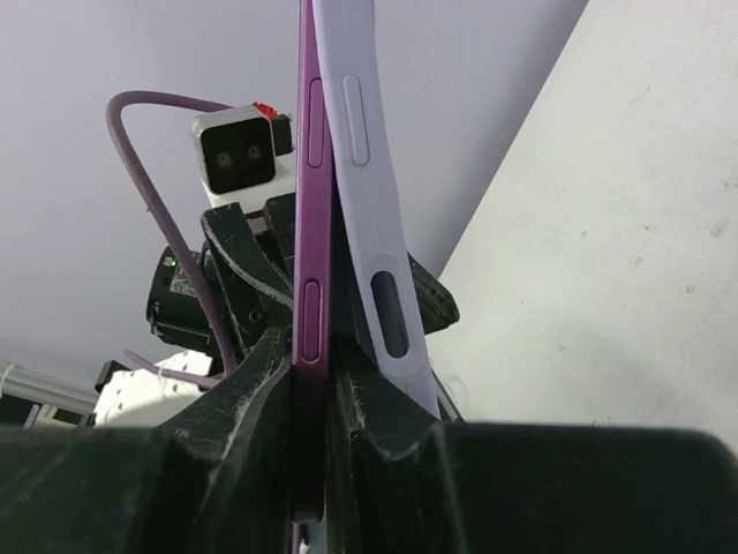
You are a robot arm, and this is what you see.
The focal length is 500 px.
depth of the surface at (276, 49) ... 25.5 in
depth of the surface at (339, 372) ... 4.2 in
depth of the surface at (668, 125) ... 18.8 in
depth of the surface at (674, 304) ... 16.1 in
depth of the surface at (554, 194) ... 23.4 in
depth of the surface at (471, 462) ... 1.3 in
